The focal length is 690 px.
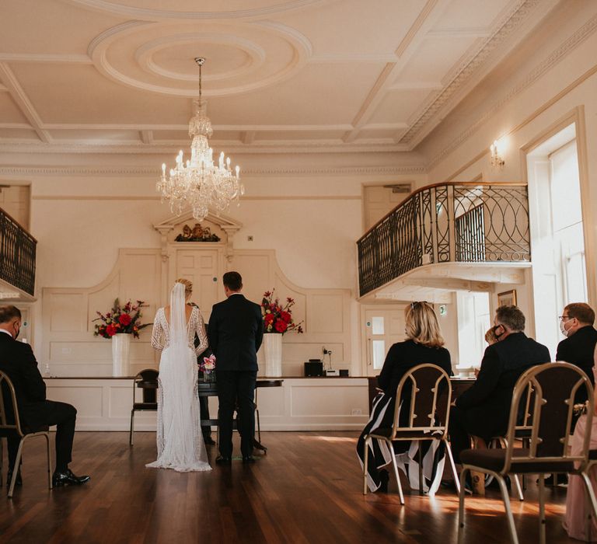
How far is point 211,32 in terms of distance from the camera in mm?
8273

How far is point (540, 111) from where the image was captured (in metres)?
8.43

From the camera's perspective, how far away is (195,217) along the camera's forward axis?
9.40m

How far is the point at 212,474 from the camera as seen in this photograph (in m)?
5.96

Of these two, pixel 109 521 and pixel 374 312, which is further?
pixel 374 312

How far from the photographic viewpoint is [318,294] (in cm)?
1267

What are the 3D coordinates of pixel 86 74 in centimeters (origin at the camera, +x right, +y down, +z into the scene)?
(-287, -268, 941)

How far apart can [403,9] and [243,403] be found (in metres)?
4.63

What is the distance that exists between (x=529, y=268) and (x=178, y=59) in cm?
524

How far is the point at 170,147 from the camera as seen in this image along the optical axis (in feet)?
41.1

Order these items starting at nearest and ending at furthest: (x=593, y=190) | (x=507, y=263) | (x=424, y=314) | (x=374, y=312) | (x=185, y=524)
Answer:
(x=185, y=524) → (x=424, y=314) → (x=593, y=190) → (x=507, y=263) → (x=374, y=312)

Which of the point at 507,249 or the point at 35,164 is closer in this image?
the point at 507,249

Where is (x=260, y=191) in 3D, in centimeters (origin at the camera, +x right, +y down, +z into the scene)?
(-70, -149, 1286)

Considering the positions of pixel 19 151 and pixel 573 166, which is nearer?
pixel 573 166

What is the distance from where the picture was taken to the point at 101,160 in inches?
498

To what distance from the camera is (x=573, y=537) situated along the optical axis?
3670mm

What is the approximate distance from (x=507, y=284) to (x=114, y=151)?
7.26 metres

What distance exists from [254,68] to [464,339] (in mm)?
5505

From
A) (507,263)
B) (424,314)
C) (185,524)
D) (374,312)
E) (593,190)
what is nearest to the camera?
(185,524)

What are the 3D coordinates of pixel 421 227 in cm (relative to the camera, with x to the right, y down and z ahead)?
(166, -60, 934)

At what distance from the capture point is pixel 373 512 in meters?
4.38

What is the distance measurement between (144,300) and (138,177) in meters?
2.28

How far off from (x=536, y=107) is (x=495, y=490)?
203 inches
